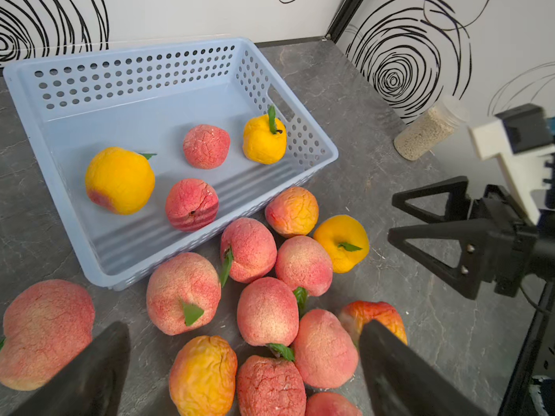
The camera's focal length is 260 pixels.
If the image is rotated 180 degrees, which side of the pink peach seen at x=268, y=308 does the red peach seen at x=184, y=280 end up on: left or right?
Answer:
right
The arm nudges the pink peach seen at x=268, y=308 directly toward the red peach seen at x=184, y=280. In which image direction does the pink peach seen at x=268, y=308 move, left or right?
Answer:
left
